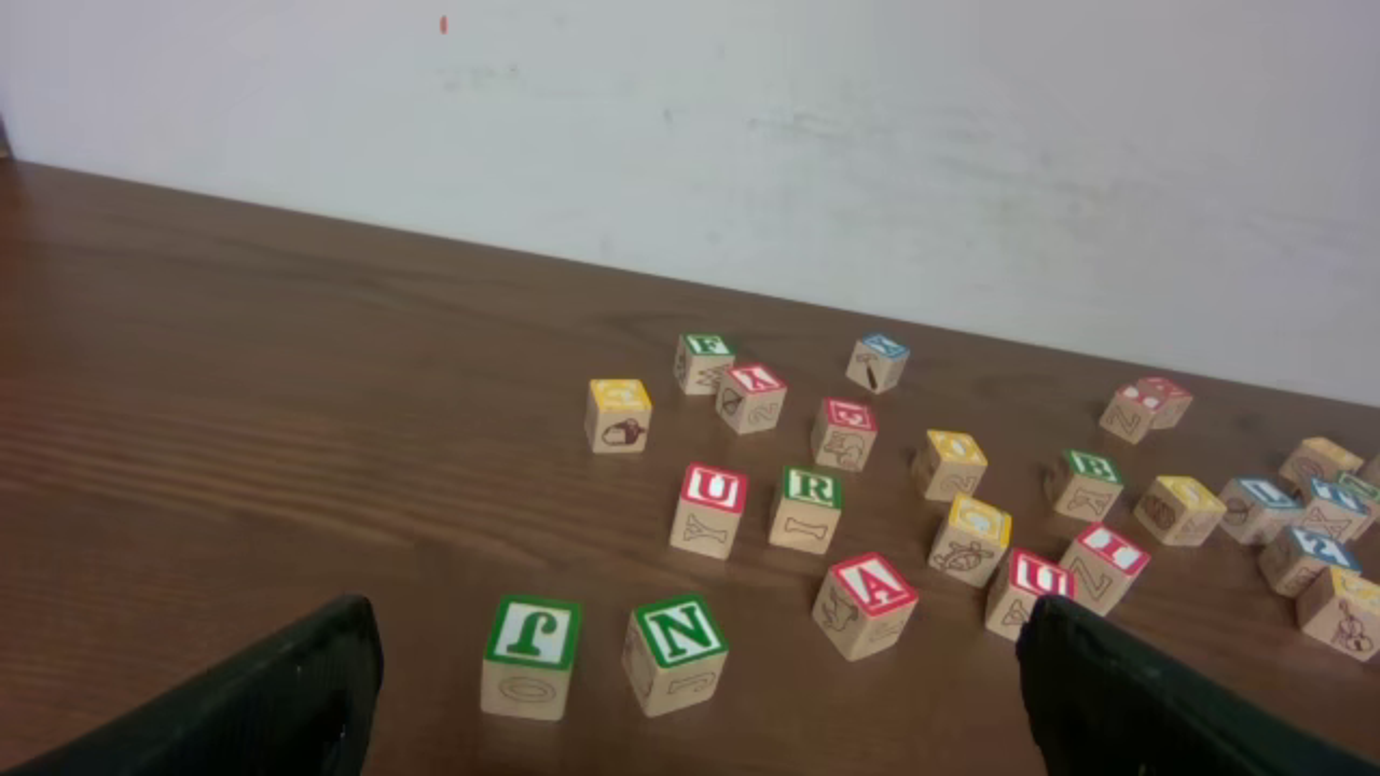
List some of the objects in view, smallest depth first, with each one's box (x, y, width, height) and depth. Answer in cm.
wooden alphabet block: [481, 595, 101, 125]; 24.1 cm
wooden alphabet block: [621, 595, 108, 123]; 25.3 cm
wooden alphabet block: [813, 552, 106, 110]; 29.2 cm
wooden alphabet block: [985, 550, 91, 90]; 32.1 cm
wooden alphabet block: [668, 463, 80, 97]; 32.5 cm
wooden alphabet block: [770, 466, 73, 88]; 34.4 cm
wooden alphabet block: [929, 494, 82, 94]; 34.5 cm
wooden alphabet block: [1059, 524, 90, 92]; 34.6 cm
wooden alphabet block: [584, 379, 69, 74]; 37.8 cm
wooden alphabet block: [1257, 526, 104, 71]; 39.0 cm
wooden alphabet block: [912, 429, 76, 73]; 40.1 cm
wooden alphabet block: [811, 399, 67, 73]; 40.7 cm
wooden alphabet block: [1134, 476, 93, 72]; 40.9 cm
wooden alphabet block: [1054, 451, 69, 71]; 41.3 cm
wooden alphabet block: [716, 364, 71, 71]; 42.0 cm
wooden alphabet block: [1218, 479, 84, 66]; 42.4 cm
wooden alphabet block: [673, 334, 62, 60]; 44.9 cm
wooden alphabet block: [845, 334, 65, 60]; 50.2 cm
wooden alphabet block: [1100, 386, 62, 58]; 51.5 cm

